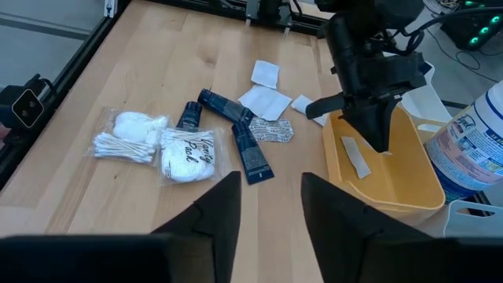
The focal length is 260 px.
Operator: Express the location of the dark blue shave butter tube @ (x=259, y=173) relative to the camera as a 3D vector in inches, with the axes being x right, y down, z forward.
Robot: (0.6, 2.1, 15.7)
